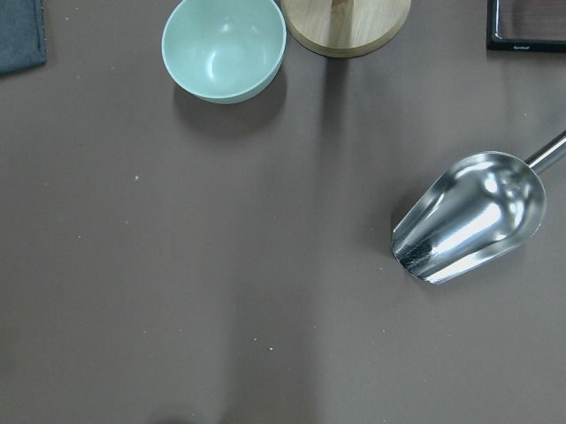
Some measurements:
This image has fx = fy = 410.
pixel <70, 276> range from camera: 0.47 m
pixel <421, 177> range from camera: 0.44 m
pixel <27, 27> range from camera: 0.52 m
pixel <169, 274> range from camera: 0.46 m
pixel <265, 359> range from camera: 0.43 m
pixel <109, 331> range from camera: 0.45 m
